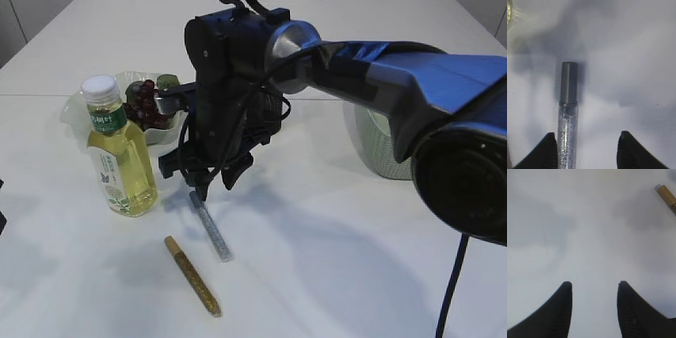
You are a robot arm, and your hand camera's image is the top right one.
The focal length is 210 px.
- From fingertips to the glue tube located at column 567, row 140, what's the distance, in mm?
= 46
